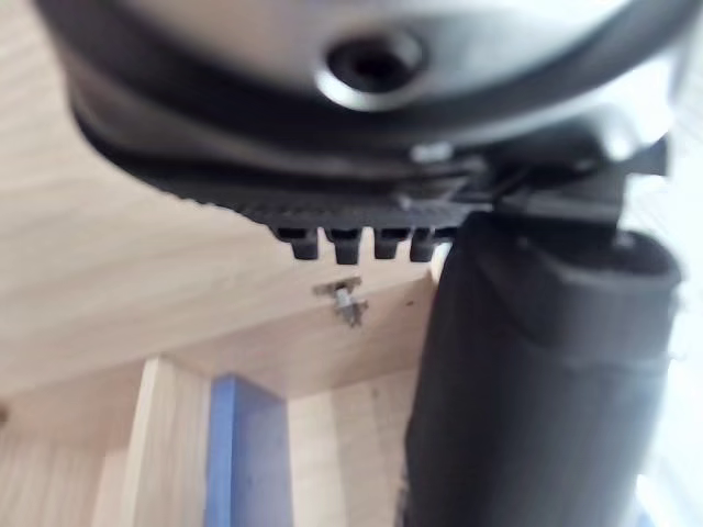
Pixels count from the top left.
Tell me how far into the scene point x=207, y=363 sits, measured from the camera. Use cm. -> roughly 42.8 cm
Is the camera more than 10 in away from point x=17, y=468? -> yes
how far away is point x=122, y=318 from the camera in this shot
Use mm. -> roughly 340 mm
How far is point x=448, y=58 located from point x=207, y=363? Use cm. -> roughly 46.6 cm
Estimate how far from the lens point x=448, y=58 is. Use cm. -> roughly 3.8 cm
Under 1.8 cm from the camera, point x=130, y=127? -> no
